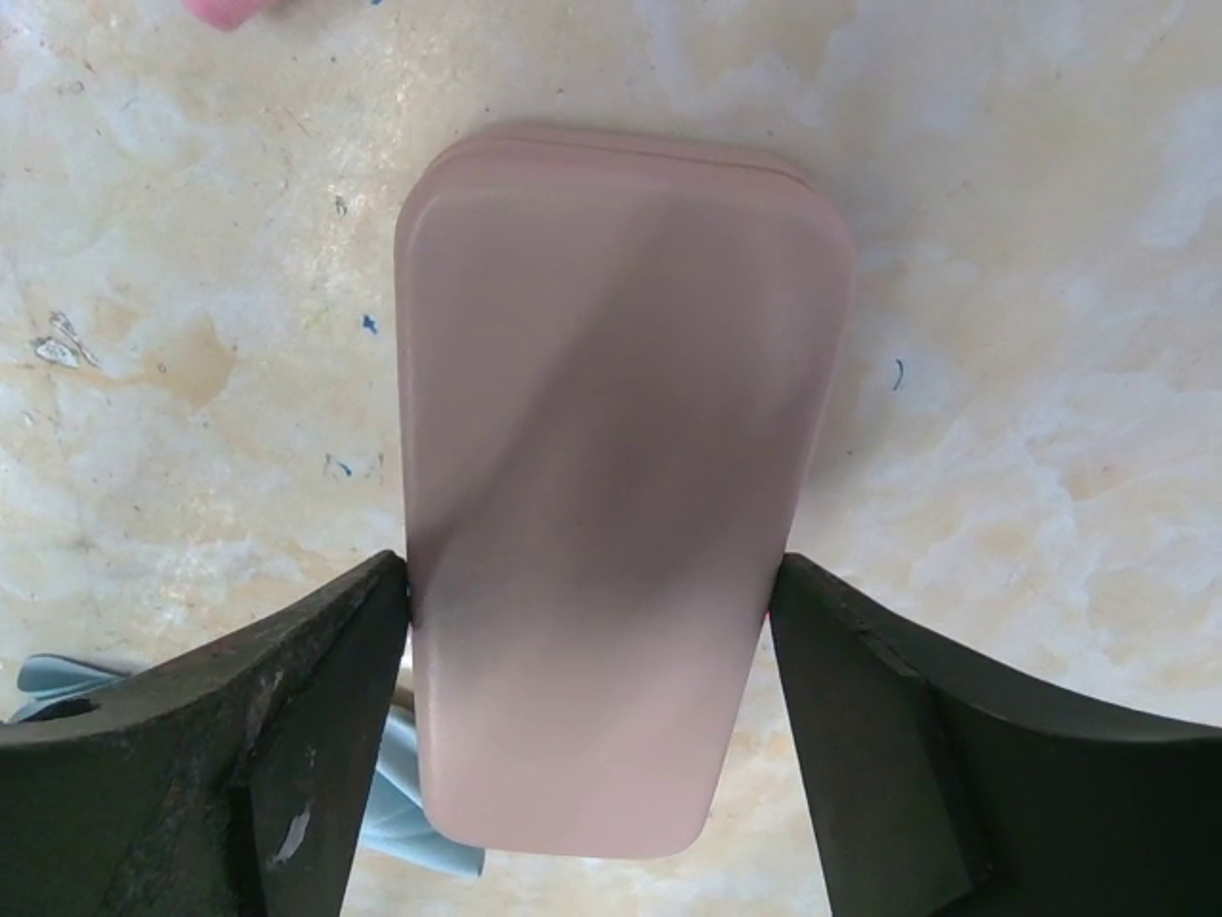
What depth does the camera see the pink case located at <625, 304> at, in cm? approx. 11.4cm
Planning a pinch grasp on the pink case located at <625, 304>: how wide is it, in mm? approx. 68mm
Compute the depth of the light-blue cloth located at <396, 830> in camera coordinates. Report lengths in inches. approx. 7.8in
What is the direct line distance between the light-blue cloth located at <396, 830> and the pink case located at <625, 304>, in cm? approx. 16.0cm
